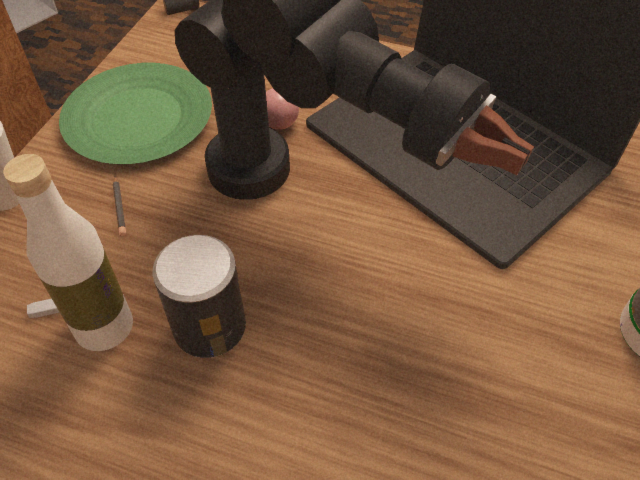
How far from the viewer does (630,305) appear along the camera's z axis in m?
0.667

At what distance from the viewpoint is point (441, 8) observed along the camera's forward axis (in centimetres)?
88.4

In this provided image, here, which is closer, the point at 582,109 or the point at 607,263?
the point at 607,263

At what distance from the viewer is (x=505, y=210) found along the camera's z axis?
76.9 centimetres

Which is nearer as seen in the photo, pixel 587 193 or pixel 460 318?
pixel 460 318

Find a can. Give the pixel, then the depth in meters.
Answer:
[200, 295], 0.586 meters

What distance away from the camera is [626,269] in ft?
2.403

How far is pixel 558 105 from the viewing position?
2.701ft

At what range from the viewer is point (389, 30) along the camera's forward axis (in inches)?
88.47

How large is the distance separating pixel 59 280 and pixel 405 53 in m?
0.601

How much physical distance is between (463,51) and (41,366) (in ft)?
2.085

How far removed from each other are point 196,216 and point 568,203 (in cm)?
42.8

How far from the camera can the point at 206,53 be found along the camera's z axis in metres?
0.647

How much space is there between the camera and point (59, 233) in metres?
0.552

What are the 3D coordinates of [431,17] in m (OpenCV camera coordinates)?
(0.149, -0.297, 0.903)

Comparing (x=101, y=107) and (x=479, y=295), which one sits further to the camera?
(x=101, y=107)

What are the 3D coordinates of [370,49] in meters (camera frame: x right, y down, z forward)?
(0.043, -0.163, 0.579)

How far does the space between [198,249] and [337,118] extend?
1.076 ft

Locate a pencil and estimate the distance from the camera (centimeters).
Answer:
(119, 207), 78.3 centimeters
